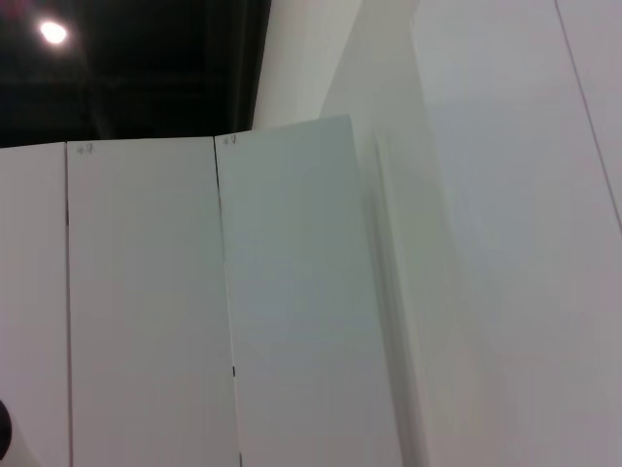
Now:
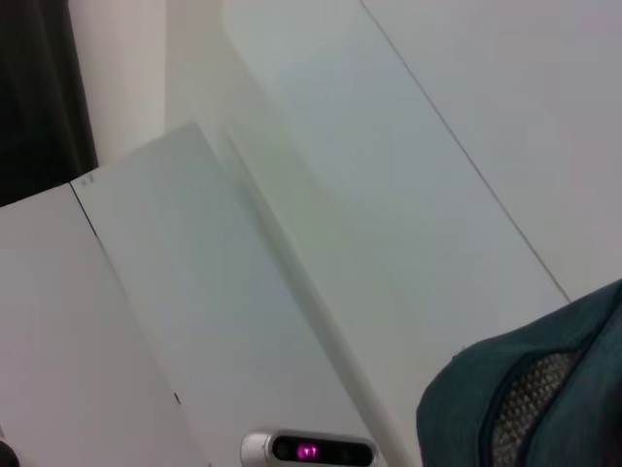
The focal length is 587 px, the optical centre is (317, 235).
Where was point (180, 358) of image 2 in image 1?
[249, 342]
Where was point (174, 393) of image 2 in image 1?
[232, 373]
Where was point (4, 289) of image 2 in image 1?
[121, 214]
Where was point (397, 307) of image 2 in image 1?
[486, 392]
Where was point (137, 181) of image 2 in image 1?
[274, 157]
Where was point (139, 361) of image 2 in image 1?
[212, 329]
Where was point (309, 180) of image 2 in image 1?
[441, 219]
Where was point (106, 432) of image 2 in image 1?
[158, 383]
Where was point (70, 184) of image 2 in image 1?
[213, 138]
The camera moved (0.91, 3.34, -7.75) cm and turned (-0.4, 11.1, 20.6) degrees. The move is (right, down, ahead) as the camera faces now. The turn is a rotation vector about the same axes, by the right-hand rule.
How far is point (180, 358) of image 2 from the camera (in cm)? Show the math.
In image 1: (249, 342)
Lens distortion: small
Without the rotation = (249, 342) rotated by (0.4, -11.1, -20.6) degrees = (176, 380)
Parallax in y = 380 − 358 = 22 px
Pixels from centre = 380 − 235 = 145 px
Depth = (focal length × move down − pixels from centre × move ahead) / parallax = (587 × 3.34 − 145 × (-7.75)) / 22 = (1960.58 − (-1123.75)) / 22 = 3084.33 / 22 = 140.2 cm
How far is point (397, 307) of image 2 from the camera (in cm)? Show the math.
In image 1: (486, 392)
Lens distortion: small
Without the rotation = (486, 392) rotated by (0.4, -11.1, -20.6) degrees = (411, 334)
Parallax in y = 334 − 307 = 27 px
Pixels from centre = 334 − 235 = 99 px
Depth = (focal length × move down − pixels from centre × move ahead) / parallax = (587 × 3.34 − 99 × (-7.75)) / 27 = (1960.58 − (-767.25)) / 27 = 2727.83 / 27 = 101.0 cm
